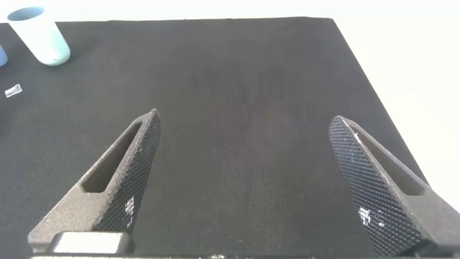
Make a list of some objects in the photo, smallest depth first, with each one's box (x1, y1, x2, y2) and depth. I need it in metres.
1. light blue cup: [7, 6, 70, 65], 0.439 m
2. small white plastic scrap: [5, 84, 22, 98], 0.463 m

